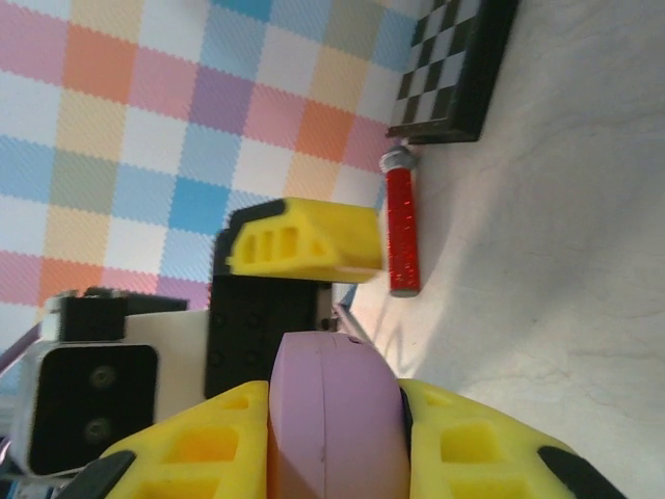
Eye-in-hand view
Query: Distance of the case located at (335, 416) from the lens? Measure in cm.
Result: 7.2cm.
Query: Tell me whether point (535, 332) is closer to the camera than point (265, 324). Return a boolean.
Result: False
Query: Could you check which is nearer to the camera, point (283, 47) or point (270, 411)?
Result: Point (270, 411).
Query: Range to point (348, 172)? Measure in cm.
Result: 73.1cm.
